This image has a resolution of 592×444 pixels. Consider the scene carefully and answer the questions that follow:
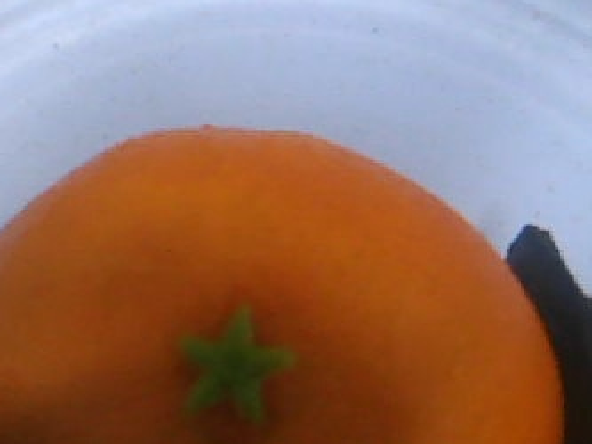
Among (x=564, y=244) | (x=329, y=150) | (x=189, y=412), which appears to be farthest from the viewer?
(x=564, y=244)

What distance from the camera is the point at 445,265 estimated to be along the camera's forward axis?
0.09 meters

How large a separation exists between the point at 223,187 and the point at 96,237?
1.4 cm

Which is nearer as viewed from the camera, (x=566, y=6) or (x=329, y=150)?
(x=329, y=150)

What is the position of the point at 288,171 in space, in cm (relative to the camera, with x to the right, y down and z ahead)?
(-0.1, -0.6, 9.7)

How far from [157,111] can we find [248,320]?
0.08 metres

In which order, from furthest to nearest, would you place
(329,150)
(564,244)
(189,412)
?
(564,244)
(329,150)
(189,412)

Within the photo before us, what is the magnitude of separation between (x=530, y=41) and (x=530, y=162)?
0.075ft

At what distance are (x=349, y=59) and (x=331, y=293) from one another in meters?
0.09

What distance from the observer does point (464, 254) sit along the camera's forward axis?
0.10 meters

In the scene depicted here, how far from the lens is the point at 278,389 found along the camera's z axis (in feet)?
0.28

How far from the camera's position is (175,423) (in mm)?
82

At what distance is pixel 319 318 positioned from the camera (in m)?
0.09

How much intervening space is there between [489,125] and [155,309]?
0.308 ft

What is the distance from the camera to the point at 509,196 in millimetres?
158

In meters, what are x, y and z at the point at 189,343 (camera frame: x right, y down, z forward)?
(-0.010, 0.012, 0.084)

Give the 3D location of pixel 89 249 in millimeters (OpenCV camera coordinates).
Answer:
(-22, 3, 91)

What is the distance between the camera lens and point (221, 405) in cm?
8.3

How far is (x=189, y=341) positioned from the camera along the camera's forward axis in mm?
84

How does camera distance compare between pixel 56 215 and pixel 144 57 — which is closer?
pixel 56 215

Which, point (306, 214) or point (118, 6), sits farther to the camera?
point (118, 6)

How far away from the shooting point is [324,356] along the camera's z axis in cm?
8.5
